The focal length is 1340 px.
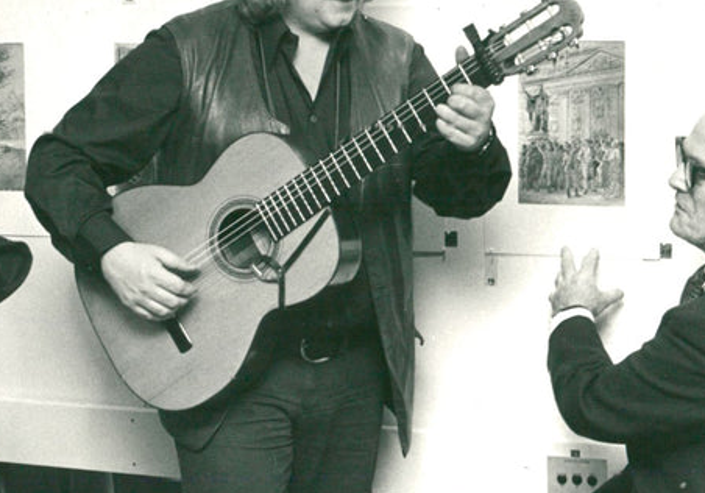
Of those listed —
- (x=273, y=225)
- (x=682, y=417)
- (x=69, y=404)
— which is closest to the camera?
(x=682, y=417)

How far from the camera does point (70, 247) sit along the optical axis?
2.62 metres

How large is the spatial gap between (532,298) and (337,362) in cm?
55

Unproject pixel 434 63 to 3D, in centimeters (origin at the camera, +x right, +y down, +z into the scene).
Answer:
(18, -40, 292)

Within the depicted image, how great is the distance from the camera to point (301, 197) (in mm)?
2530

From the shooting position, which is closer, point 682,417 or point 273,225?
point 682,417

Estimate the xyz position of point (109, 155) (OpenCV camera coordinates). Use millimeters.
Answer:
(-475, -179, 2611)

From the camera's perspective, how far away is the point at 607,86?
282 centimetres

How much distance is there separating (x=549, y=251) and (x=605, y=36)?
18.7 inches

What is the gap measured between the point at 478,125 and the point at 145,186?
27.7 inches

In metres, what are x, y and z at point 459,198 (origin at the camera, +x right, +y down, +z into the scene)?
(0.21, -0.09, 2.62)

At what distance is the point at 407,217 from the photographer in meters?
2.71

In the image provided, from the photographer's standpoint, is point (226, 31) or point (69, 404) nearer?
point (226, 31)

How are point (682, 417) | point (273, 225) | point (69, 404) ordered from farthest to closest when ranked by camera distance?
point (69, 404) → point (273, 225) → point (682, 417)

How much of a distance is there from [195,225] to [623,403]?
90 centimetres

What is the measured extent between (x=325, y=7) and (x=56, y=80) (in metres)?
0.98

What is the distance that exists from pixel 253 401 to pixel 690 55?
113 centimetres

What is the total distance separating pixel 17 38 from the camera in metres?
3.31

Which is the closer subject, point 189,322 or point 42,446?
point 189,322

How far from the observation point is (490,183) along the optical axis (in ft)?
8.44

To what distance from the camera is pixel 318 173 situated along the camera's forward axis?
252 centimetres

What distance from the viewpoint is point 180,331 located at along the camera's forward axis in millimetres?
2610

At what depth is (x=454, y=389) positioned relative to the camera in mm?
3029
